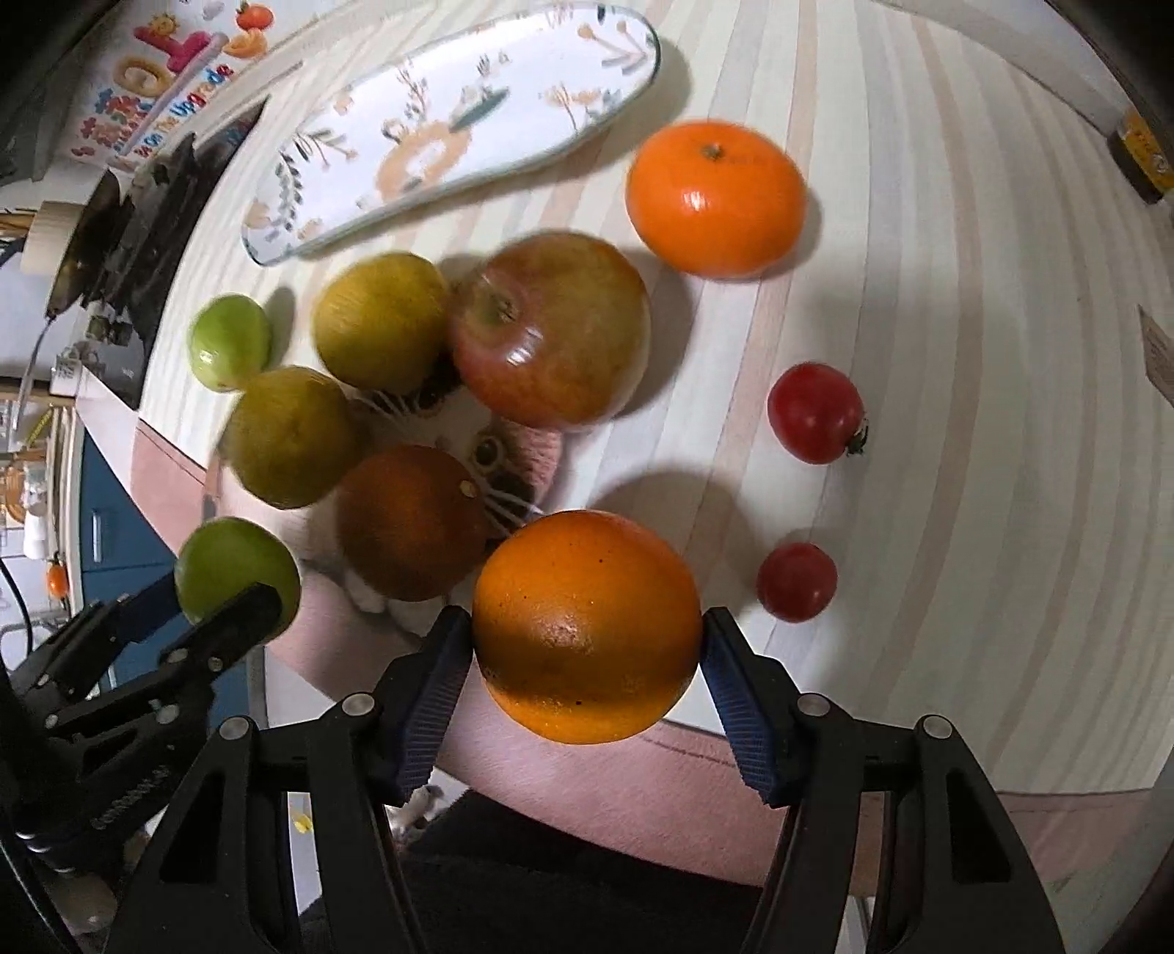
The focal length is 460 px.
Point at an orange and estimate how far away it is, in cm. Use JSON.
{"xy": [587, 622], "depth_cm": 9.4}
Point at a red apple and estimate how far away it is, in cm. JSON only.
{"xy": [552, 331], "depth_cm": 10.6}
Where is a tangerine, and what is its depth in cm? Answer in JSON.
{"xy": [716, 198], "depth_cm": 10.9}
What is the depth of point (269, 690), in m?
1.175
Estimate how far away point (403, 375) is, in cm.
14.9
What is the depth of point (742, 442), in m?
0.144
